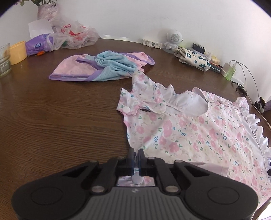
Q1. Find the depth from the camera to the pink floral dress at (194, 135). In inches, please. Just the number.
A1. 8.5

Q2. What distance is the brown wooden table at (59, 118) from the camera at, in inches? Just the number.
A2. 7.3

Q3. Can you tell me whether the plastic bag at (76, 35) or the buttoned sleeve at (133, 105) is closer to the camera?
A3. buttoned sleeve

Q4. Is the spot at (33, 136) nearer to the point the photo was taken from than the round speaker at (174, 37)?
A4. Yes

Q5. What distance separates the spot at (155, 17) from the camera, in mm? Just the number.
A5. 476

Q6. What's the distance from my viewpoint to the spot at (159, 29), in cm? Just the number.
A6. 52.8

